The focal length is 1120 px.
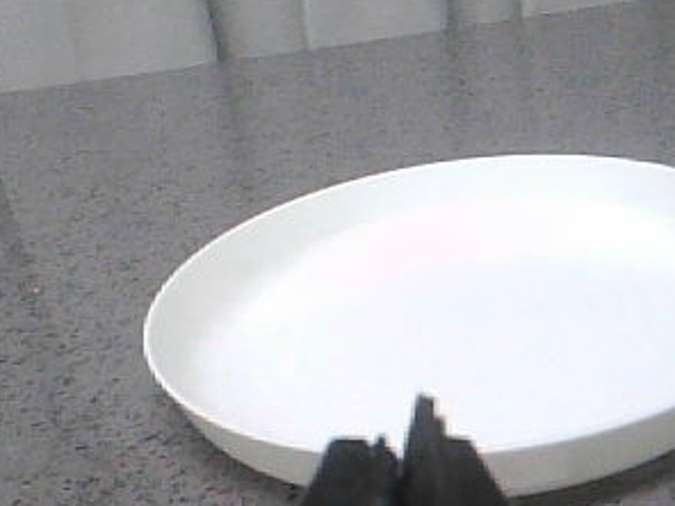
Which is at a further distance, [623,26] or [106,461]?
[623,26]

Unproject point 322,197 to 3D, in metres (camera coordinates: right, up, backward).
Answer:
(-0.005, 0.020, -0.402)

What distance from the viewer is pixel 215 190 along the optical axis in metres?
0.49

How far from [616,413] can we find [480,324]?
66 millimetres

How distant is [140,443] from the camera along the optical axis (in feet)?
1.00

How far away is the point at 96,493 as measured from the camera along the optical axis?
0.28 metres

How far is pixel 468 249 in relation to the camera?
383mm

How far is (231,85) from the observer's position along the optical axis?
65.9cm

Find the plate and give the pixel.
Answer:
(484, 304)

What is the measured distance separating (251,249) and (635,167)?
13.3cm

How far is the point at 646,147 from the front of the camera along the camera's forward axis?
45.6 centimetres

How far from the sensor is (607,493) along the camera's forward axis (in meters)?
0.25

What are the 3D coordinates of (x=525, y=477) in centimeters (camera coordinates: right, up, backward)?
(4.2, -5.0, -24.4)

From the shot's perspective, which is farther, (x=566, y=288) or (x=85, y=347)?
(x=85, y=347)

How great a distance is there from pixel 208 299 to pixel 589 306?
119mm

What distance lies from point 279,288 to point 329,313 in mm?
25

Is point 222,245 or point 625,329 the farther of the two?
point 222,245

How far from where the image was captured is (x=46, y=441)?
0.31 m
